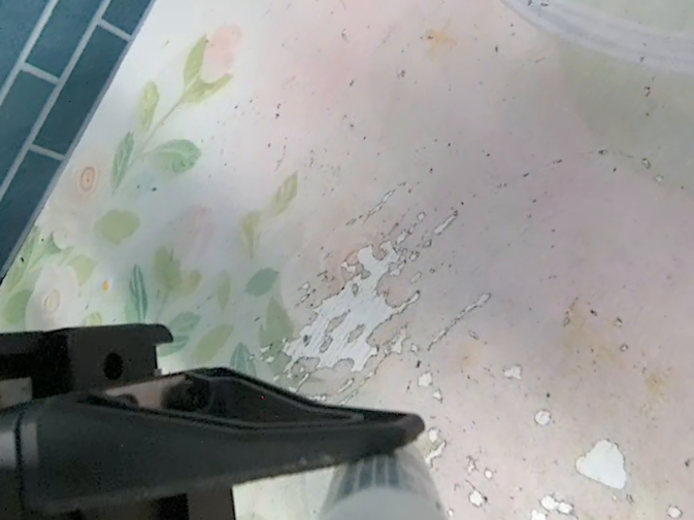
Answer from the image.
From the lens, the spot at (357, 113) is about 16.8 inches away.
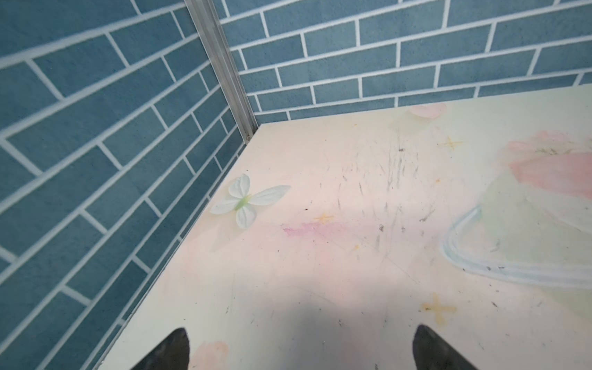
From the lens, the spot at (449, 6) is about 13.7 inches away.
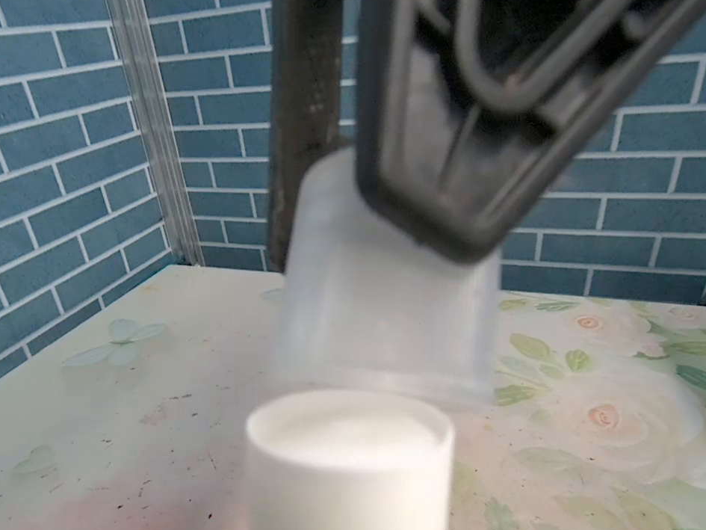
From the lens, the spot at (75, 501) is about 14.0 inches away.
